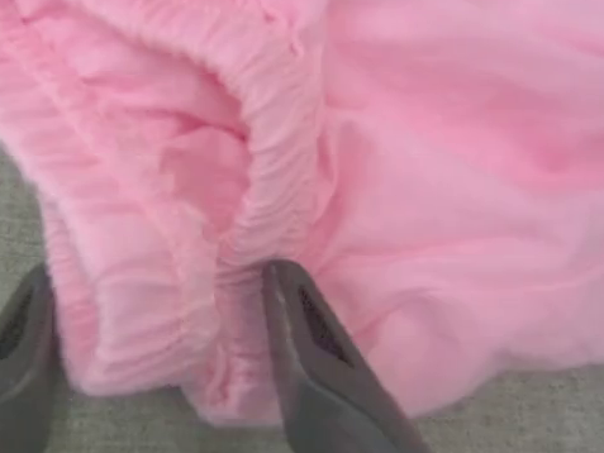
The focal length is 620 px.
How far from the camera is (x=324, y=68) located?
0.363 ft

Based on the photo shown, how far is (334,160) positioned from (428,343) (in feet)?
0.11

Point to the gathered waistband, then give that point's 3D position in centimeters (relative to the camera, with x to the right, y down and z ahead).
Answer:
(143, 308), at (-2.2, 1.1, 8.4)

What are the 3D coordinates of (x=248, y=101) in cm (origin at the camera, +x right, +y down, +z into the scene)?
(-0.8, -1.8, 9.1)

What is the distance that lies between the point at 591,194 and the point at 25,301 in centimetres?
10.1

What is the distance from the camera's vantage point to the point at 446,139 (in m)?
0.12

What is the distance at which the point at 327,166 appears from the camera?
0.11 m

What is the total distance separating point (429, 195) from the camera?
0.365 ft

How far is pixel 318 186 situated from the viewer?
10.7cm

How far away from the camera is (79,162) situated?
87 mm

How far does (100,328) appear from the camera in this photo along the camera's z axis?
0.08m

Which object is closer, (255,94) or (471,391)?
(255,94)

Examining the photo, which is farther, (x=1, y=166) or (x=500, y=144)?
(x=500, y=144)

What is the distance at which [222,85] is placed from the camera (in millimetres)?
95

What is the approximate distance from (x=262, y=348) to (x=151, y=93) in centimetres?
4.4

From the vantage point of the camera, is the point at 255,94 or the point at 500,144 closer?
the point at 255,94

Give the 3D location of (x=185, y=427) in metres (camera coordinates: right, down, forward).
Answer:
(-0.018, 0.031, 0.096)

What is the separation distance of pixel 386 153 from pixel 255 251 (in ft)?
0.10
